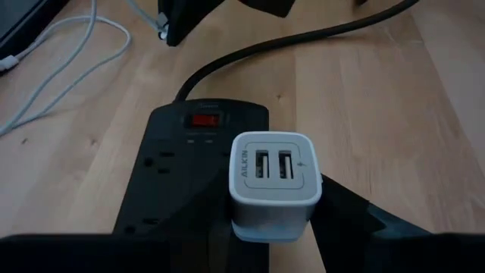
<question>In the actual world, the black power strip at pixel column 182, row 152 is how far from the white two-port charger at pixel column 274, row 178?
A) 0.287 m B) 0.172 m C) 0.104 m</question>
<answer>C</answer>
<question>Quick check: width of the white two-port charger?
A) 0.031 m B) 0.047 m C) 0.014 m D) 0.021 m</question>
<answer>A</answer>
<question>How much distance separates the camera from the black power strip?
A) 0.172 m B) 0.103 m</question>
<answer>A</answer>
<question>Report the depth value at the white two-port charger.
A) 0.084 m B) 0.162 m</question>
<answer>A</answer>
